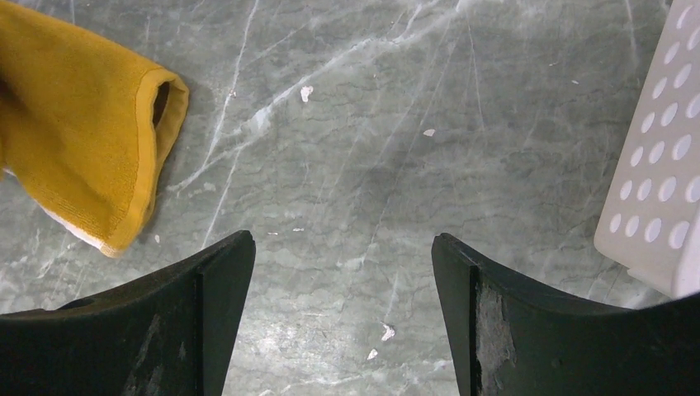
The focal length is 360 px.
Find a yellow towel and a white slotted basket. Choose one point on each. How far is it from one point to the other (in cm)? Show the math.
Yellow towel: pixel (88, 95), depth ≈ 22.8 cm
White slotted basket: pixel (647, 233), depth ≈ 12.6 cm
Gap in the image plane ≈ 28.7 cm
Depth gap = 22.8 - 12.6 = 10.2 cm
Total distance = √(gap in the image plane² + depth gap²) = √(28.7² + 10.2²) = 30.5 cm
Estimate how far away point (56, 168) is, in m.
0.240
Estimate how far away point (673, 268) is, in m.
0.103
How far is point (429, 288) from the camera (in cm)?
19.7
